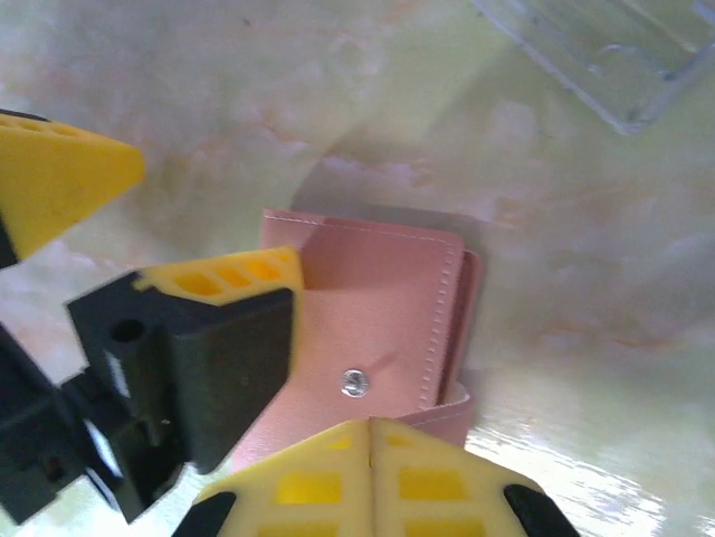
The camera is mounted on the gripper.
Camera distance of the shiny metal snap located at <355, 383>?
That's 141 mm.
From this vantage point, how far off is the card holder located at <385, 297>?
138 mm, roughly.
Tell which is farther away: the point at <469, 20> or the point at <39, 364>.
The point at <39, 364> is further away.
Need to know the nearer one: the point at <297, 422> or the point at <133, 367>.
The point at <133, 367> is in front.
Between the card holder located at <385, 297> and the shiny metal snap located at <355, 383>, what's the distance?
About 30 mm apart.
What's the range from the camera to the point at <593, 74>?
I'd say 121 mm.
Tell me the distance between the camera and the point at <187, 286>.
102 mm.
